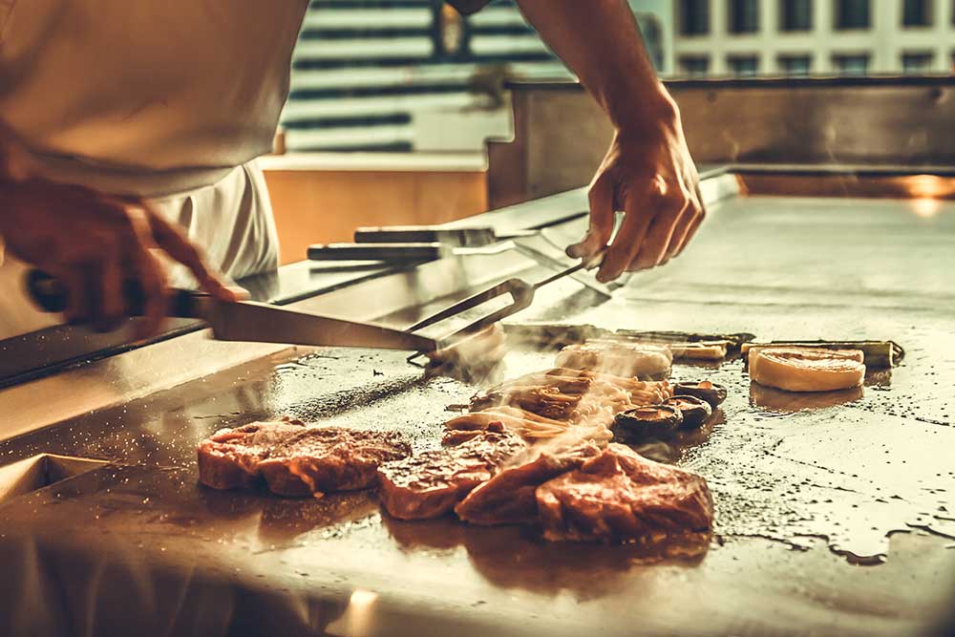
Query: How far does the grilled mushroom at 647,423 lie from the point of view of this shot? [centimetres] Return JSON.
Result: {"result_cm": 122.0}
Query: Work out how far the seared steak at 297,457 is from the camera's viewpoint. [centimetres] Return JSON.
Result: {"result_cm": 112.9}
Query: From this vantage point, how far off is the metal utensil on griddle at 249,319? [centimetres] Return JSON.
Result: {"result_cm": 121.1}
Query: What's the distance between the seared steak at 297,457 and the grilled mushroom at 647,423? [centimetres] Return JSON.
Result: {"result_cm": 25.8}
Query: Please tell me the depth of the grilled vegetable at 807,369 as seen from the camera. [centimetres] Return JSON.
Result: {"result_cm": 134.0}
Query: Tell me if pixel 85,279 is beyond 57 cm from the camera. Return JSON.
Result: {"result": true}
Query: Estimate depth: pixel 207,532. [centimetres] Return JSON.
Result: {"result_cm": 107.7}
